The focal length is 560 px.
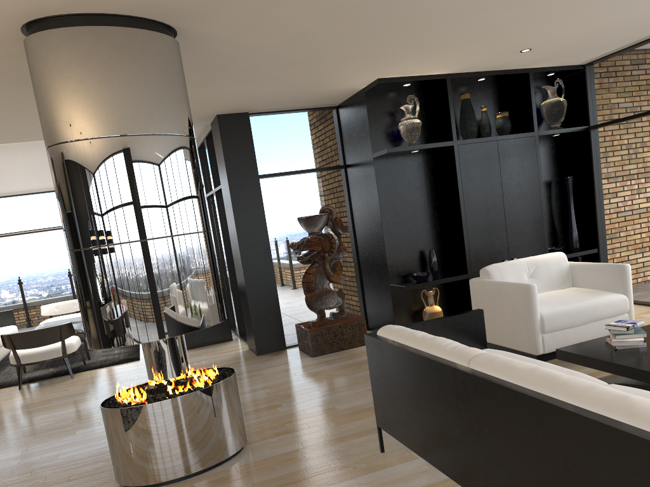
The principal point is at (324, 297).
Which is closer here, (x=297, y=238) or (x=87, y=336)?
(x=87, y=336)

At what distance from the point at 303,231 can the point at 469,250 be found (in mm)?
1945

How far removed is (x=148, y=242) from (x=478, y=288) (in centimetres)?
285

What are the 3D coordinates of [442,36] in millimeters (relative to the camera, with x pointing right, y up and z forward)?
(934, 2070, 4445)

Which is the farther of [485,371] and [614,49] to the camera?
[614,49]

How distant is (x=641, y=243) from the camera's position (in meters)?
6.13

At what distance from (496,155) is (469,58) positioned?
3.87 ft

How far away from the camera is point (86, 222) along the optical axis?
10.4ft

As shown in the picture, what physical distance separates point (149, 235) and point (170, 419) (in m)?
1.10

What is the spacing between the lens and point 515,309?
441 centimetres

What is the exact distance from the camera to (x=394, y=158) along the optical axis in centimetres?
604

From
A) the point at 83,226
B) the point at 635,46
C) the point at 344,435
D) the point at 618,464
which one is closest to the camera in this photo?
the point at 618,464

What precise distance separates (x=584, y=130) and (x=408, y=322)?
3023 mm

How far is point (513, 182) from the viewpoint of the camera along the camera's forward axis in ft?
20.2

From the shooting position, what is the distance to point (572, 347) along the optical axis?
3808mm

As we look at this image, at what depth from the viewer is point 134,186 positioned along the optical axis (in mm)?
3196

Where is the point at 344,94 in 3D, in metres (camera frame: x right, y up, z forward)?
(0.21, 2.19, 6.04)

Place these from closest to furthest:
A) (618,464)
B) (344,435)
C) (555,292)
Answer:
(618,464), (344,435), (555,292)

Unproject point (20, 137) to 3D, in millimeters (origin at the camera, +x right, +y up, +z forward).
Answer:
(-3157, 1660, 5813)

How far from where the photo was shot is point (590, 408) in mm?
1760

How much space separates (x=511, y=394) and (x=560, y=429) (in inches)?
9.6

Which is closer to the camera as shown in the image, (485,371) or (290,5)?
(485,371)

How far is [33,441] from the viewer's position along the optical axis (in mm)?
4612
